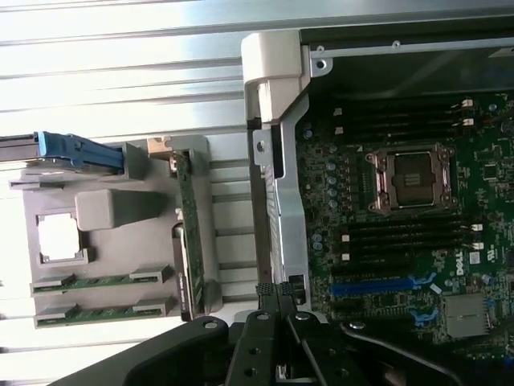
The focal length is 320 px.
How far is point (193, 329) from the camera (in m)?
0.098
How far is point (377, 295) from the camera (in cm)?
35.8
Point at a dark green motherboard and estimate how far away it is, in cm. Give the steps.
Position in the image: (405, 180)
Edges: (405, 100), (405, 328)
Size in the image = 328 - 100 = 228 px
True size ≈ 25.8 cm
Depth = focal length · true size / size in the image = 320 · 25.8 / 228 = 36.2 cm
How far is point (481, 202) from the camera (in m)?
0.357
